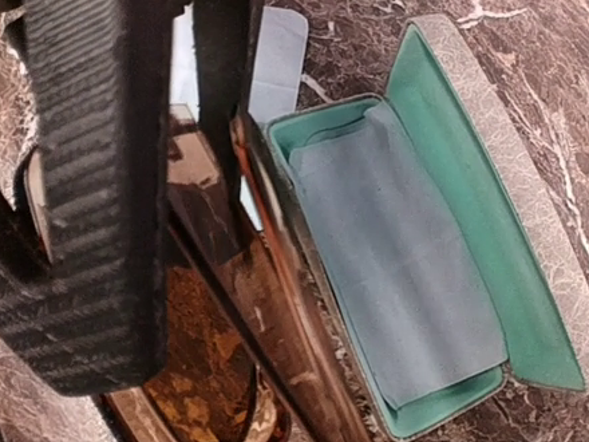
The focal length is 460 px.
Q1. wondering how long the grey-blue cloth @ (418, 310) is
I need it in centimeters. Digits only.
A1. 13.3

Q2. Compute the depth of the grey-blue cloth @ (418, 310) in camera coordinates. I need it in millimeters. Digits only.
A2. 214

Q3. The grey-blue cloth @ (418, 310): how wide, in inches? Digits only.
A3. 2.5

